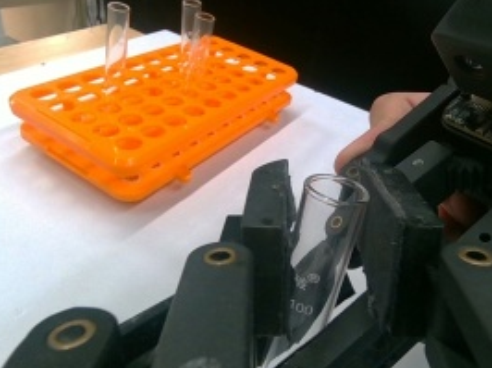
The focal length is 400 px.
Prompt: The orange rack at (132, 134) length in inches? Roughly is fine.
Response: 9 inches.

